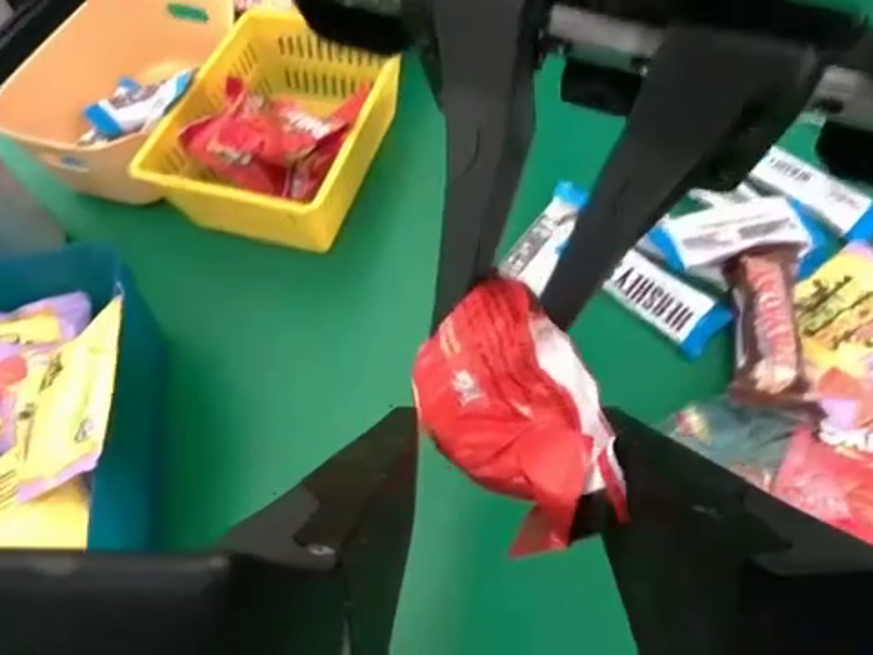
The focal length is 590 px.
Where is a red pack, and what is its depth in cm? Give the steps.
Pixel: (504, 384)
Edge pixels: (458, 467), (589, 374)
Size in pixels = √((589 − 458)² + (467 − 374)²) = 161 px
Actual size ≈ 2.8 cm
Distance = focal length × actual size ÷ size in pixels = 590 × 2.8 ÷ 161 = 10.3 cm
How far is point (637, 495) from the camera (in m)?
0.081
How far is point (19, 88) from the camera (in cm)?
35.5
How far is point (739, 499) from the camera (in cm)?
6.8
